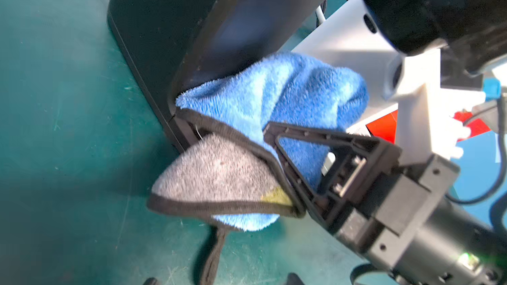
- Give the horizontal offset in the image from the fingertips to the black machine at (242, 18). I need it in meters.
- 0.010 m right
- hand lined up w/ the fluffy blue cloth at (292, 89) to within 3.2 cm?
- nope
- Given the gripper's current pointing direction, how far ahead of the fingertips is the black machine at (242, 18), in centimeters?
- 6.8 cm
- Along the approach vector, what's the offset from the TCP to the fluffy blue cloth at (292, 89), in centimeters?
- 10.7 cm
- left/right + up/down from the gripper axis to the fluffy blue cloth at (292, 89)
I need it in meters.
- 0.053 m right, 0.041 m up
